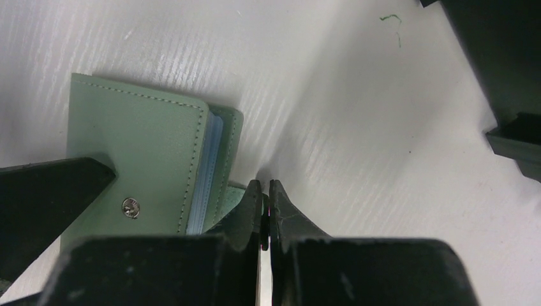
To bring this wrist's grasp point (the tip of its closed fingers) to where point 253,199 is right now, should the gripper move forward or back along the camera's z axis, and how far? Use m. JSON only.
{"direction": "back", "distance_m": 0.039}

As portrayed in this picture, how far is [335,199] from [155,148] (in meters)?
0.100

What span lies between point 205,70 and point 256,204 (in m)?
0.077

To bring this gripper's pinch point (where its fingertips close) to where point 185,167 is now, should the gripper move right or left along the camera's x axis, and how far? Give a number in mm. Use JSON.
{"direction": "left", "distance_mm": 34}

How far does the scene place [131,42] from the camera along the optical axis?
136 mm

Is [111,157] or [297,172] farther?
[297,172]

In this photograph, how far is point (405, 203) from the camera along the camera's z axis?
0.161 meters

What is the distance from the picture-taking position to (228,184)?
0.154m

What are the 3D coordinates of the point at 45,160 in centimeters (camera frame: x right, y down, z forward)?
(-12.0, 0.3, 14.7)

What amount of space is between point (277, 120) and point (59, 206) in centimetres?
10.5

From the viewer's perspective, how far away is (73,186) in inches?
4.39

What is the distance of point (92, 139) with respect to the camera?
0.121 m

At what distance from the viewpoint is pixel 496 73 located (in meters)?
0.131

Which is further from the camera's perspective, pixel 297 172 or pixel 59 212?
pixel 297 172

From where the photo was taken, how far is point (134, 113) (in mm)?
115

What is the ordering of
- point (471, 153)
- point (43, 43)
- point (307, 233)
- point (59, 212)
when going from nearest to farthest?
point (307, 233)
point (59, 212)
point (43, 43)
point (471, 153)

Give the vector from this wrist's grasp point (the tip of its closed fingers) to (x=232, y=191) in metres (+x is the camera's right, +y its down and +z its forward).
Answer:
(-0.018, 0.004, 0.002)

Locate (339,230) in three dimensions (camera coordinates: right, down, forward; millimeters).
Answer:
(42, 45, 163)

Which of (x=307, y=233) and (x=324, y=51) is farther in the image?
(x=324, y=51)

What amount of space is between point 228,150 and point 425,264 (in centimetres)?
12.2

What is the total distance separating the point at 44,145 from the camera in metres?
0.146

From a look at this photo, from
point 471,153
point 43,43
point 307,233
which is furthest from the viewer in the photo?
point 471,153

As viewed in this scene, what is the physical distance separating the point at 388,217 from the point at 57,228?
167mm

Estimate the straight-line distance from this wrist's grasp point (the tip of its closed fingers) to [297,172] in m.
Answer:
0.019

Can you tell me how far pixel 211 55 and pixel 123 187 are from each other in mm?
76

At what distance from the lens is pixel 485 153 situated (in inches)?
6.13

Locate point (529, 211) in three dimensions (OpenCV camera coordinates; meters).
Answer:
(0.157, 0.035, 0.165)
